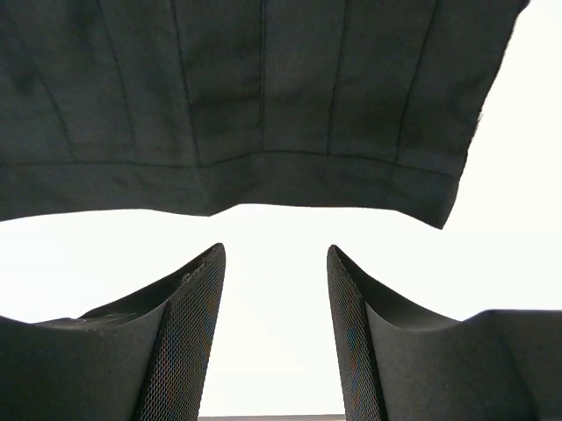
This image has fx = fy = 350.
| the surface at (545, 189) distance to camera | 0.241 m |
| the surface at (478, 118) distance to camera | 0.207 m |
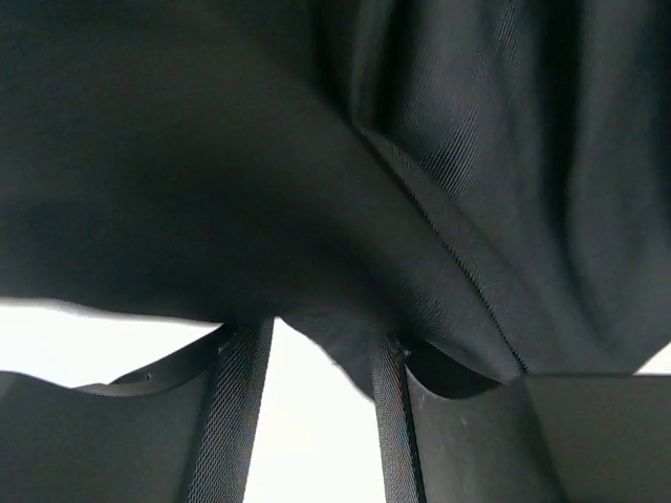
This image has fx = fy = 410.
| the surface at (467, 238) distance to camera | 0.143 m |
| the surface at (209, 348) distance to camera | 0.094 m |
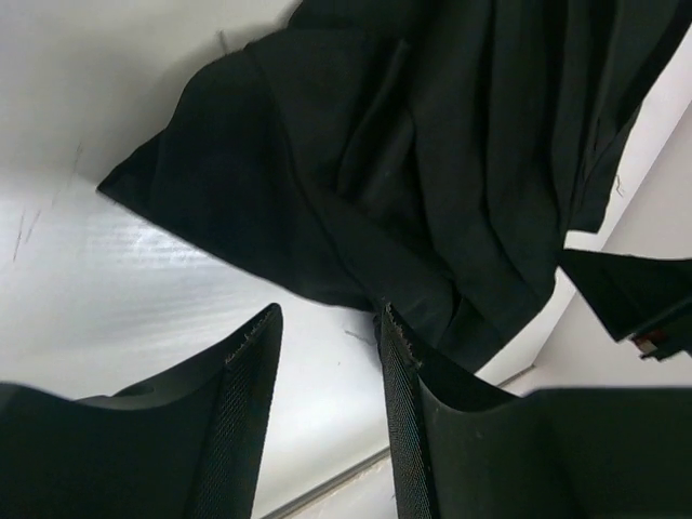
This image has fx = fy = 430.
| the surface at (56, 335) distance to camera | 0.163 m |
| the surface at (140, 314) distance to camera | 0.184 m |
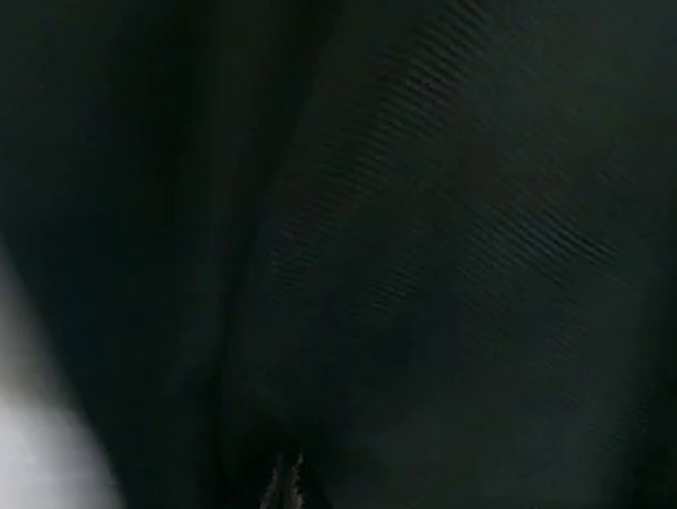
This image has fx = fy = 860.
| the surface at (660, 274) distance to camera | 0.163 m |
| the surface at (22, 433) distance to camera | 0.146 m |
